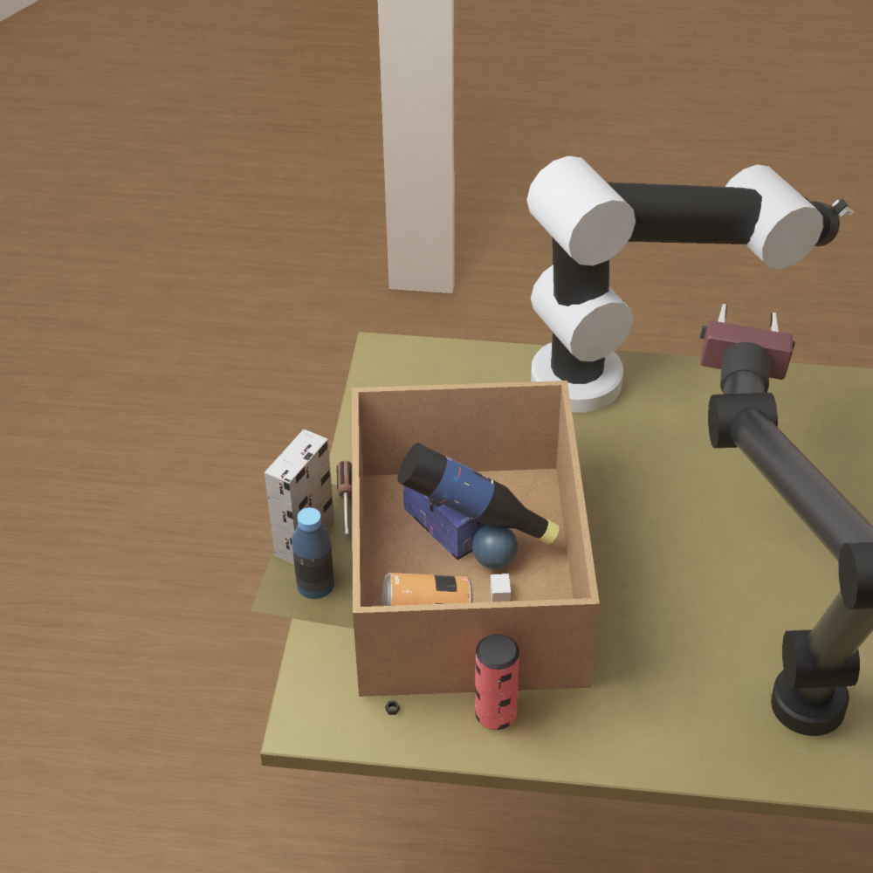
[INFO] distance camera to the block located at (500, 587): 2.17 m
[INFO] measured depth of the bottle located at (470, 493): 2.14 m
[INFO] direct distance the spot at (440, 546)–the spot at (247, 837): 0.82 m
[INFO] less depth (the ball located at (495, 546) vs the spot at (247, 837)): the ball located at (495, 546)
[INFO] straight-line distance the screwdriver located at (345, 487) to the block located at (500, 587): 0.29 m
